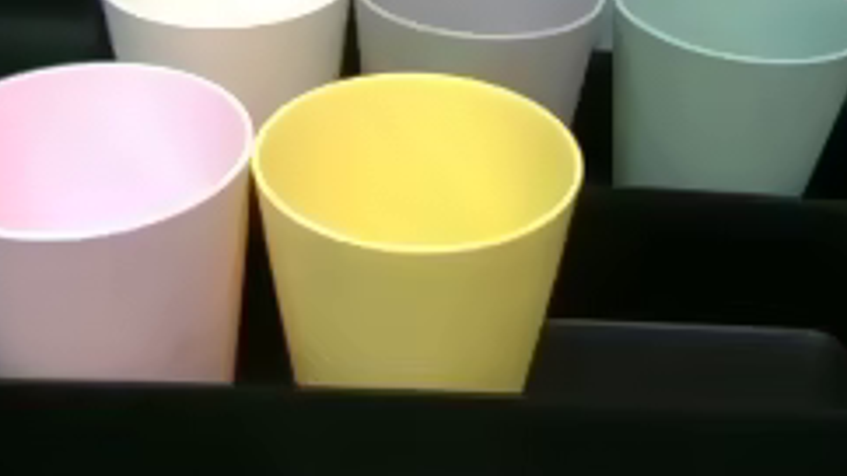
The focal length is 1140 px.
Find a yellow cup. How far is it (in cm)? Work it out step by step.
Position in the image: (414, 162)
Opposite edges: (410, 385), (421, 73)
Apparent size = sqrt((421 - 410)^2 + (385 - 73)^2) = 312 px
Real size ≈ 7.8 cm
Distance from the camera = focal length * real size / apparent size = 1140 * 7.8 / 312 = 28.5 cm
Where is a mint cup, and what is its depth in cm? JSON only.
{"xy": [771, 71], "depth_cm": 31.5}
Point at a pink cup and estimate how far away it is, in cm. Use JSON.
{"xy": [78, 162], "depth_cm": 28.9}
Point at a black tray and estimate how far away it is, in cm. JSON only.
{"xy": [726, 274], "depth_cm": 33.0}
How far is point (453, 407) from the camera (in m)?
0.26
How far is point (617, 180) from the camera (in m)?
0.37
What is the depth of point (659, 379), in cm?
32.2
